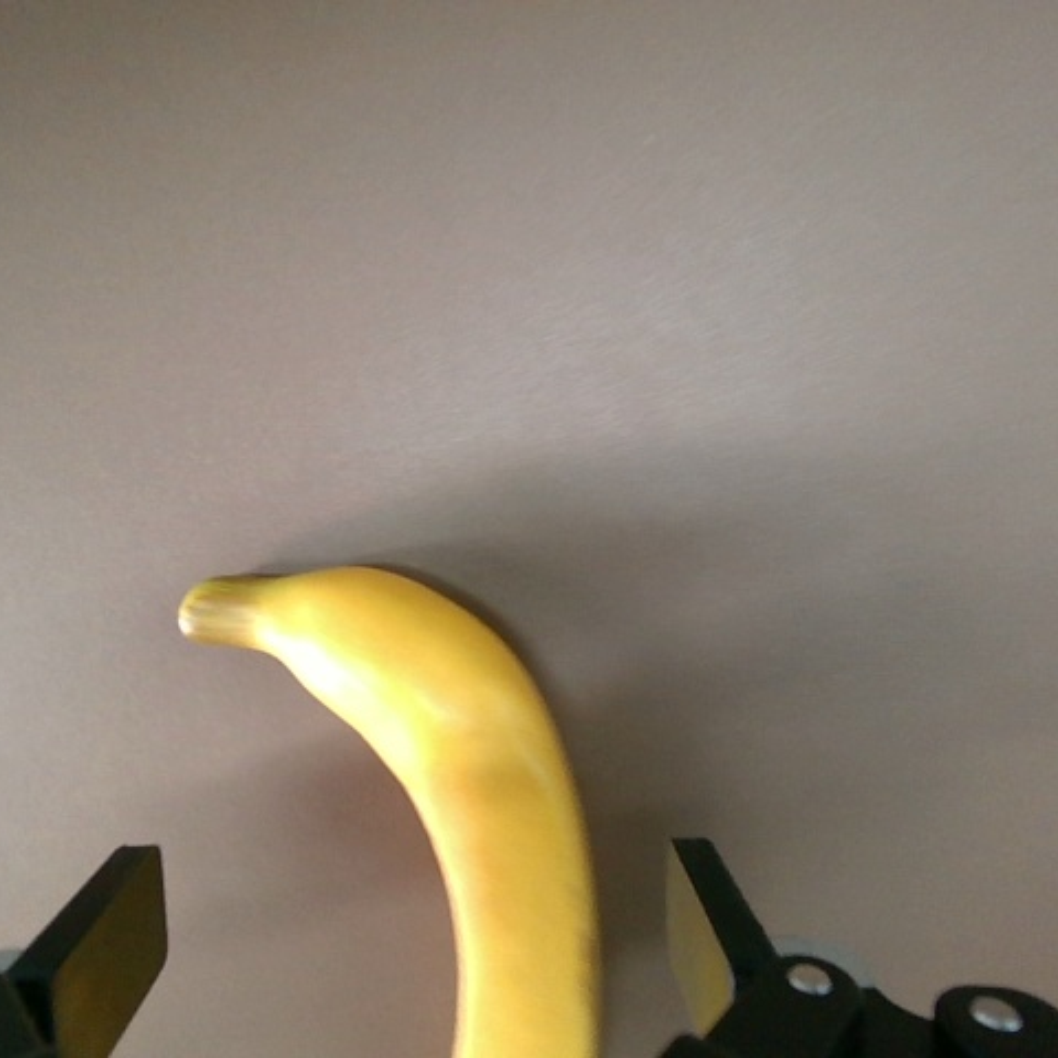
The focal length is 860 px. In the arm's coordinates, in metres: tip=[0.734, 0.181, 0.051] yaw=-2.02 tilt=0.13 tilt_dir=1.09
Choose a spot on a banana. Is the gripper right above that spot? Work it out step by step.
Banana: pixel (470, 750)
Going straight down, the gripper lands at: (445, 803)
Gap right in the image ≈ 0.006 m
Gap up in the image ≈ 0.013 m
Image right, in the arm's axes = (cos(yaw), sin(yaw)) = (cos(-2.02), sin(-2.02)) = (-0.434, -0.901)
Image up, in the arm's axes = (-sin(yaw), cos(yaw)) = (0.901, -0.434)
Move = gap right · image right + gap up · image up = 0.006 · (-0.434, -0.901) + 0.013 · (0.901, -0.434) = (0.009, -0.011) m
Target = tip + move = (0.734, 0.181) + (0.009, -0.011) = (0.743, 0.170) m
Length of the move = √(0.009² + (-0.011)²) = 0.014 m
Lined up (within 0.02 m)? 0.014 < 0.02, so yes
